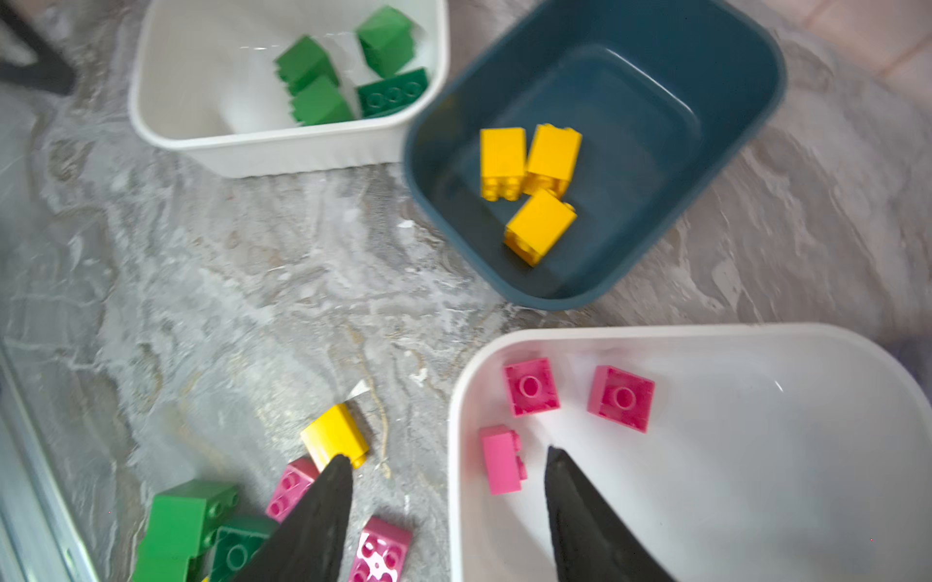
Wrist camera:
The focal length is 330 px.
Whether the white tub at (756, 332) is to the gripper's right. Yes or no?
yes
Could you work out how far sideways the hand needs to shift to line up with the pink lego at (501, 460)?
3.7 centimetres right
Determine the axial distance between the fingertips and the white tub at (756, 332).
around 8.3 centimetres
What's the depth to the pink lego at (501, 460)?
around 20.3 centimetres
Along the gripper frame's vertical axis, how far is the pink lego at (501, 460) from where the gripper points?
9.5 centimetres down
